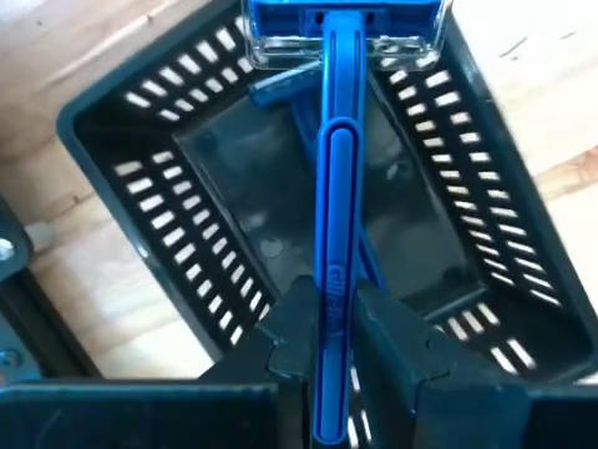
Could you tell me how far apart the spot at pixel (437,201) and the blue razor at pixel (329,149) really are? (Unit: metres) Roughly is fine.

0.09 metres

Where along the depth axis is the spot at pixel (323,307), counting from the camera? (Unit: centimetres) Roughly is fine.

9 centimetres

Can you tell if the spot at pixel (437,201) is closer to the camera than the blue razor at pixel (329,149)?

no

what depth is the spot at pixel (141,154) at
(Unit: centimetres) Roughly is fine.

14 centimetres

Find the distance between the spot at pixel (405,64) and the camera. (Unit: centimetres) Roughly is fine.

9 centimetres

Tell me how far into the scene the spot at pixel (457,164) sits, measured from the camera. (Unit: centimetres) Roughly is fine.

14 centimetres

